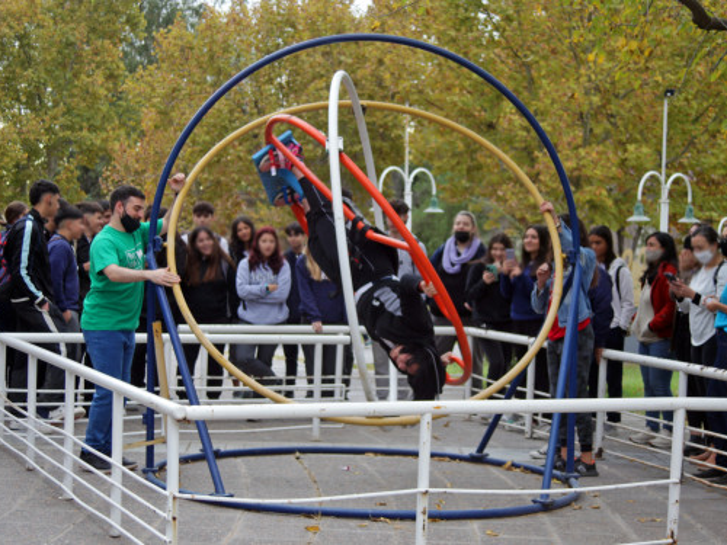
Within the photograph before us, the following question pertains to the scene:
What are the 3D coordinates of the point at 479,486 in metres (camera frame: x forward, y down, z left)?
(7.06, 1.55, -0.84)

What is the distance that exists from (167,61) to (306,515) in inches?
1039

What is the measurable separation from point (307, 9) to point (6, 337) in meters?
21.9

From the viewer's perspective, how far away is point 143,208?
22.9 ft

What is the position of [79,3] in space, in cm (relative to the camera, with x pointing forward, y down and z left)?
(3570, -1004, 1061)

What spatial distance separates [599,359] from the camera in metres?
8.30

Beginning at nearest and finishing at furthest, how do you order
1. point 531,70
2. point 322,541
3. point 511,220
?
point 322,541 < point 531,70 < point 511,220

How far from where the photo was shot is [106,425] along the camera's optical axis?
6713 mm

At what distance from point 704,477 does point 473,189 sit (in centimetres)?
2025

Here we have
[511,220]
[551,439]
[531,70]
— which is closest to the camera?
[551,439]

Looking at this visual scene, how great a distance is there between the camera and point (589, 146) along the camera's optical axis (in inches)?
888

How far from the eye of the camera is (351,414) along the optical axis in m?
4.81

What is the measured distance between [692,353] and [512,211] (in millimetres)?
17709

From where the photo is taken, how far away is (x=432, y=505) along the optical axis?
6.40 metres

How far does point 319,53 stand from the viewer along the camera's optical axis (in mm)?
27082

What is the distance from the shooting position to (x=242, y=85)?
28.0 meters

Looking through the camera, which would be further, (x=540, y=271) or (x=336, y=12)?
(x=336, y=12)

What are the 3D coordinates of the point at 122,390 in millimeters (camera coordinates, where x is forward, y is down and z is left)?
(5020, 617, 1261)

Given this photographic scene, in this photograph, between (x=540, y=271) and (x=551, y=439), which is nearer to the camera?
(x=551, y=439)

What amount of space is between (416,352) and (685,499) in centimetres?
213

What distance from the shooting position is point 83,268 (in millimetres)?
9639

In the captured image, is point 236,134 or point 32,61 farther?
point 32,61

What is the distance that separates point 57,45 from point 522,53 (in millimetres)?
17699
